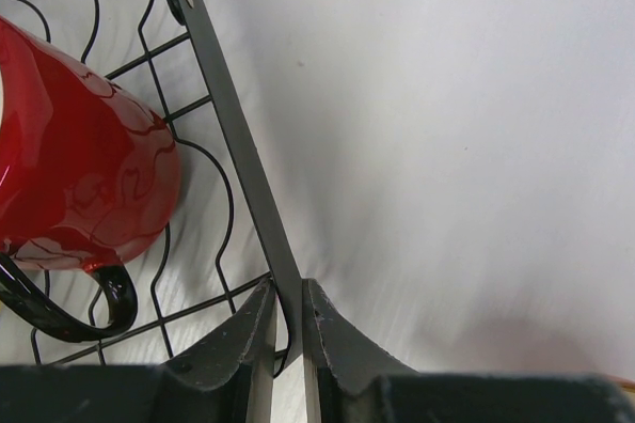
distance from fingertips to the red mug at (x=56, y=153) ... 3 inches.
